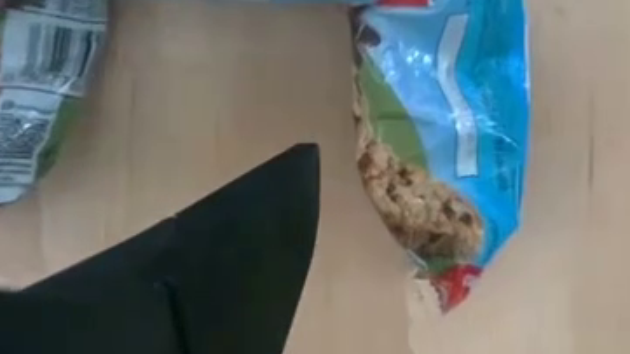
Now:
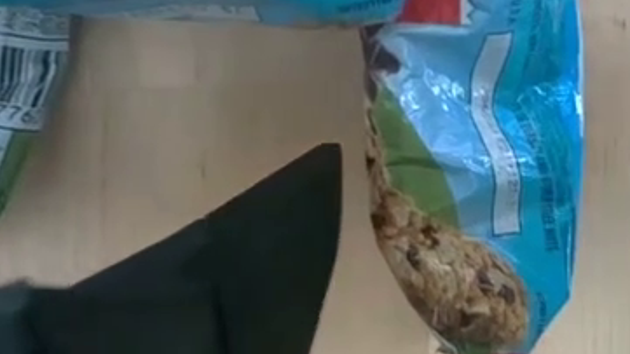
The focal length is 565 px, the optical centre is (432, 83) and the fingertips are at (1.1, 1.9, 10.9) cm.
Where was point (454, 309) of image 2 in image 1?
[424, 230]
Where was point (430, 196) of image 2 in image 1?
[405, 144]
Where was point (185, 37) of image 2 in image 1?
[200, 20]
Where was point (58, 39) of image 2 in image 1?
[99, 21]
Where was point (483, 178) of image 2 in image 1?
[447, 130]
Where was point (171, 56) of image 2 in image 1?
[189, 37]
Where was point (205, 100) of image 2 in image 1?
[217, 75]
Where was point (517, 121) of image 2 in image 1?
[475, 86]
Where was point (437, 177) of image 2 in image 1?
[410, 128]
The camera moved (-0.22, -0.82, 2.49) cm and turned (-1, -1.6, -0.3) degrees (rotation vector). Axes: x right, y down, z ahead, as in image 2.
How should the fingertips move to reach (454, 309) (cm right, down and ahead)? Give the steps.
Match in image 1: (424, 230)
Lens distortion: small
With the camera's turn undone = (424, 230) rotated by (1, 1.6, 0.3) degrees = (439, 220)
Shift in y = 220 - 309 = -89 px
Pixels from centre = 220 - 83 = 137 px
Depth = (focal length × move down - pixels from centre × move ahead) / shift = (565 × (-0.82) - 137 × 2.49) / (-89) = (-463.3 - 341.13) / (-89) = -804.43 / (-89) = 9.0 cm
Right of the camera = (x - centre x) × depth / focal length = (454 - 432) × 9.0 / 565 = 0.4 cm
Down from the camera = (y - centre y) × depth / focal length = (309 - 83) × 9.0 / 565 = 3.6 cm
Offset = (right, down, depth) - fingertips = (0.4, 3.6, 9.0) - (1.1, 1.9, 10.9) = (-0.7, 1.7, -1.9) cm
Between the fingers? maybe
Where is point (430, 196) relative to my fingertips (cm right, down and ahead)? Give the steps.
Match in image 1: (405, 144)
Lens distortion: small
With the camera's turn undone = (405, 144) rotated by (1, 1.6, 0.3) degrees = (421, 134)
Shift in y = 134 - 196 = -62 px
Pixels from centre = 134 - 83 = 51 px
Depth = (focal length × move down - pixels from centre × move ahead) / shift = (565 × (-0.82) - 51 × 2.49) / (-62) = (-463.3 - 126.99) / (-62) = -590.29 / (-62) = 9.5 cm
Right of the camera = (x - centre x) × depth / focal length = (430 - 432) × 9.5 / 565 = 0.0 cm
Down from the camera = (y - centre y) × depth / focal length = (196 - 83) × 9.5 / 565 = 1.9 cm
Offset = (right, down, depth) - fingertips = (0.0, 1.9, 9.5) - (1.1, 1.9, 10.9) = (-1.1, 0.0, -1.4) cm
Between the fingers? yes
